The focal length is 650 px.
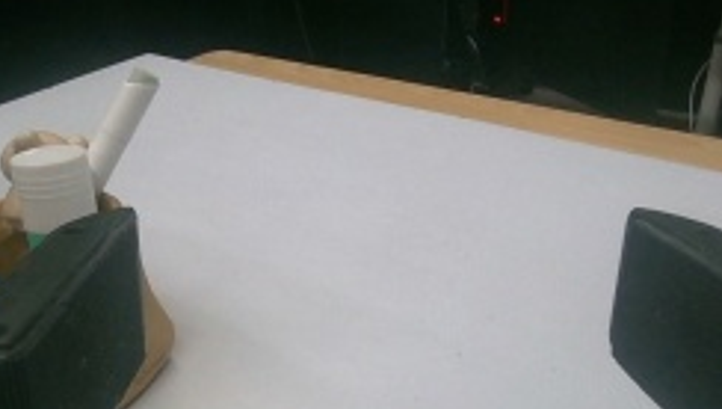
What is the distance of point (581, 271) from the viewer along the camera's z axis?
12.77 inches

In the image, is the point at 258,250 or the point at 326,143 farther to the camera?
the point at 326,143

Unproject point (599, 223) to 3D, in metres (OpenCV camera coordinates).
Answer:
(0.129, 0.011, 0.362)

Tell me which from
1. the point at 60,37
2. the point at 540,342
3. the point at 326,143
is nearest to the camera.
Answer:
the point at 540,342

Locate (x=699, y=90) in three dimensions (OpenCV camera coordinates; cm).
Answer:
(87.5, -29.6, 174.2)

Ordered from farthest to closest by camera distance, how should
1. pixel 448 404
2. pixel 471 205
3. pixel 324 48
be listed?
pixel 324 48 > pixel 471 205 > pixel 448 404

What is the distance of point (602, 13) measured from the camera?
73.98 inches

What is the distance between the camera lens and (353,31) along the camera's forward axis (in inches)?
64.61

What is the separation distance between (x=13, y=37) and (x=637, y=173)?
120.0 centimetres

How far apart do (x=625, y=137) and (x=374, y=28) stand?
123.6 centimetres

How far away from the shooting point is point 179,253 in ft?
1.162

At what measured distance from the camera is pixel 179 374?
0.884ft

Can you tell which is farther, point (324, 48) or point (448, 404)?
point (324, 48)

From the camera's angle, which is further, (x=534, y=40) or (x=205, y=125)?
(x=534, y=40)

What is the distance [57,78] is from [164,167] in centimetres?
99.7

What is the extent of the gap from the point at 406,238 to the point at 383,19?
138.5 centimetres

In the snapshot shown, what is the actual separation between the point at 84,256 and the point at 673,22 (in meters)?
1.862

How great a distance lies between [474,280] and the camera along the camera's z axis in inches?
12.65

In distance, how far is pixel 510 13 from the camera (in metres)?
2.199

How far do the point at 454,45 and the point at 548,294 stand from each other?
1.783 meters

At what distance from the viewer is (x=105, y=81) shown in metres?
0.635

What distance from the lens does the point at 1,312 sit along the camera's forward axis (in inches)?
2.51

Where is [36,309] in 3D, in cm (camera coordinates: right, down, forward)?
(-3.4, 1.1, 6.5)
